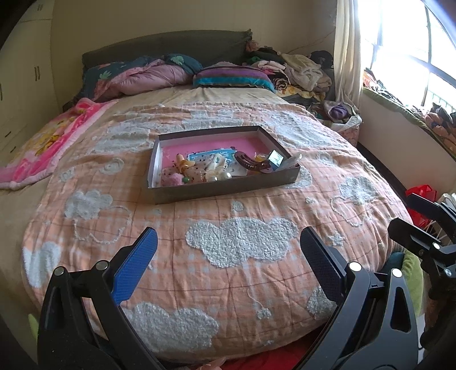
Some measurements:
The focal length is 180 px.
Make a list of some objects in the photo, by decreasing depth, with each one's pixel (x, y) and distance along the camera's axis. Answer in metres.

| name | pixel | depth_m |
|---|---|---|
| clothes pile | [302, 73] | 1.431 |
| clothes pile | [343, 118] | 1.285 |
| striped pillow | [225, 74] | 1.128 |
| blue card | [228, 154] | 0.435 |
| brown hair clip | [264, 166] | 0.333 |
| pink fluffy ball | [175, 179] | 0.304 |
| shallow gray box | [154, 193] | 0.290 |
| pink blanket | [229, 276] | 0.219 |

